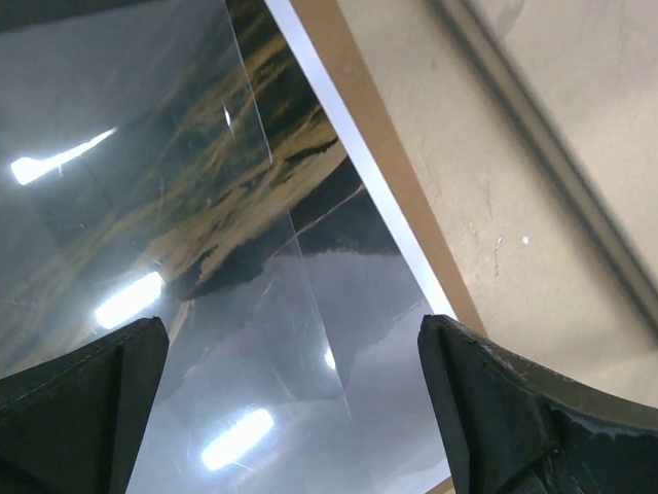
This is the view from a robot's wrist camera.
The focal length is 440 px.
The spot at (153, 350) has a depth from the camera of 5.3in.
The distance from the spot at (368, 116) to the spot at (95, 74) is 6.4in.
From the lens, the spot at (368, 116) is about 11.1in away.
